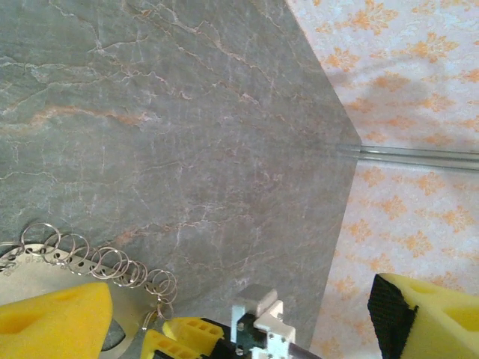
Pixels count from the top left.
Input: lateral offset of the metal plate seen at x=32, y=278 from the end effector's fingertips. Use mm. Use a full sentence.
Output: The left-right offset of the metal plate seen at x=32, y=278 with respect to the end effector is 142 millimeters to the left.
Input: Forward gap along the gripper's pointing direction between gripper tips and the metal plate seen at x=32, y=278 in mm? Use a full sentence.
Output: The fingertips would draw even with the metal plate seen at x=32, y=278 after a forward move of 80 millimeters.
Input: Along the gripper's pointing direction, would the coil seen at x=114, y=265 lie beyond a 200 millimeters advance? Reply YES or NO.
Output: NO
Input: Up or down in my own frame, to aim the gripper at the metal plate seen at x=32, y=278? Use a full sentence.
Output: For pointing at the metal plate seen at x=32, y=278, the required vertical shift in the tool frame is down.
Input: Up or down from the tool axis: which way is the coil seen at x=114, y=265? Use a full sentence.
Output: For pointing at the coil seen at x=114, y=265, the required vertical shift in the gripper frame is down.
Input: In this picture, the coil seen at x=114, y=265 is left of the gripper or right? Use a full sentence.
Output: Relative to the end effector, the coil seen at x=114, y=265 falls on the left.
